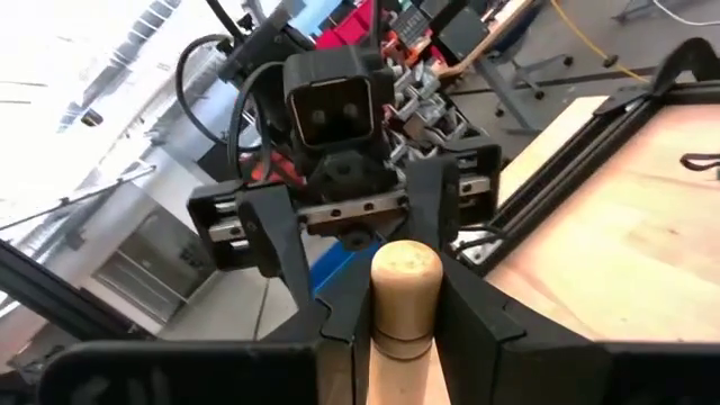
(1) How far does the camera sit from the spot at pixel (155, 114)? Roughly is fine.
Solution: 447 cm.
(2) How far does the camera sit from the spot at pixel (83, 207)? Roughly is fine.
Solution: 449 cm.
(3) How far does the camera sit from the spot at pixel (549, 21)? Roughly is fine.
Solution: 377 cm.
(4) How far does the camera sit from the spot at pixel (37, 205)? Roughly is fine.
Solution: 400 cm.
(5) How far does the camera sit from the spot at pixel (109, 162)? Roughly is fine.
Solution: 442 cm.
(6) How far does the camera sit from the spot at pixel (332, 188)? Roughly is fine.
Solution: 21 cm.
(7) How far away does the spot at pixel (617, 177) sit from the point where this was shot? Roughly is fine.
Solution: 45 cm.
